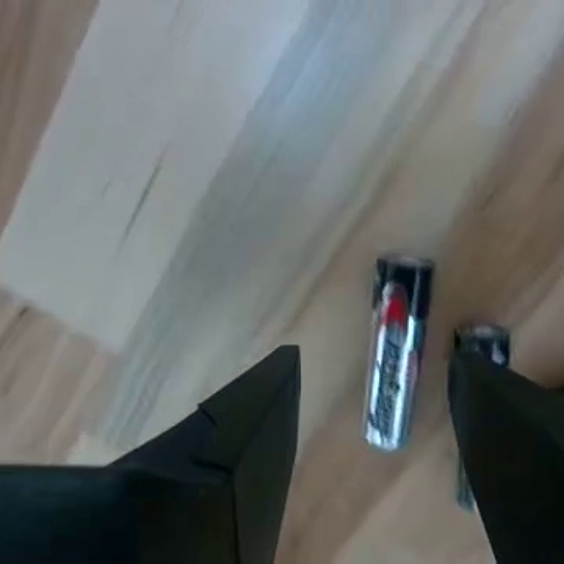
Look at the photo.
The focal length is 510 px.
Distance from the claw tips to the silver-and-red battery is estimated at 0.02 m.
